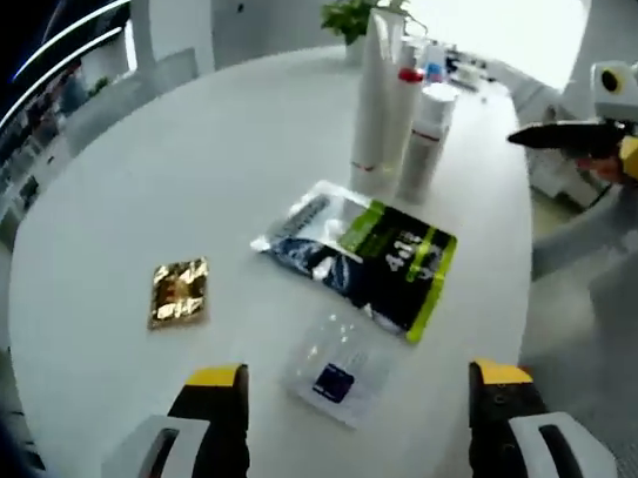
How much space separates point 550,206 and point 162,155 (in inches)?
88.72

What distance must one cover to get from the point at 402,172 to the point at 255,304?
0.612 ft

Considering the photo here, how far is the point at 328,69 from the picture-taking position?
2.214ft

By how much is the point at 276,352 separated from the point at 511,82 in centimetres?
220.4

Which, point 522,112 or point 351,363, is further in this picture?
point 522,112

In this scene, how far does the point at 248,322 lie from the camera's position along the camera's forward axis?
6.91 inches

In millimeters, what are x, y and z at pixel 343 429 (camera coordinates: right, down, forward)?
(12, 121, 125)

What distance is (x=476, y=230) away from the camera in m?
0.23

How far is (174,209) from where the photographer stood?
26.1cm

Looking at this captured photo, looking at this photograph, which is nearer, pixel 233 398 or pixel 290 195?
pixel 233 398

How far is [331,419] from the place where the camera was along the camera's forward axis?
0.426 ft

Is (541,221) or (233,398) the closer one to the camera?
(233,398)

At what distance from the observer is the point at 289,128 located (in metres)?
0.37

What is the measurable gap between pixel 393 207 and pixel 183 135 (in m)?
0.40

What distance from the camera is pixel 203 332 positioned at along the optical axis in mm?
170

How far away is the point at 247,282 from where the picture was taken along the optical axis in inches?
7.79

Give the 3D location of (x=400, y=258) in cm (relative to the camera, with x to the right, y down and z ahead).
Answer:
(6.8, 1.7, 20.3)
